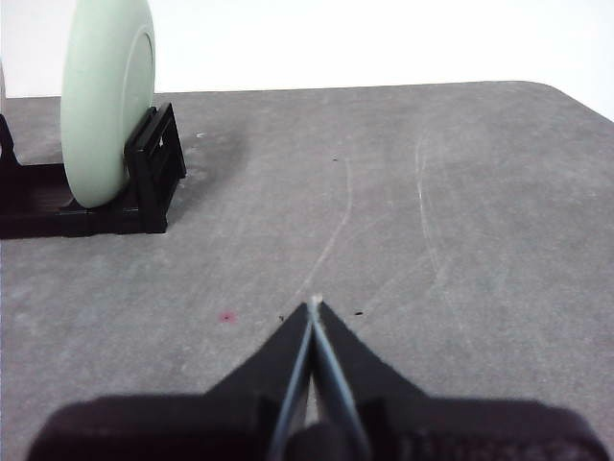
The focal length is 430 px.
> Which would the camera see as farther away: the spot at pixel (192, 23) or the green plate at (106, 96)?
the spot at pixel (192, 23)
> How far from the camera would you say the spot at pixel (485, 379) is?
25.1 cm
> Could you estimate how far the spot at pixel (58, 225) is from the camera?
37.4 cm
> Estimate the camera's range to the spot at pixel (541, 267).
33.2 cm
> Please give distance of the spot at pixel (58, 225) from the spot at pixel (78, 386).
17.5 cm
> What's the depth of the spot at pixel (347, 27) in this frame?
68.9 cm
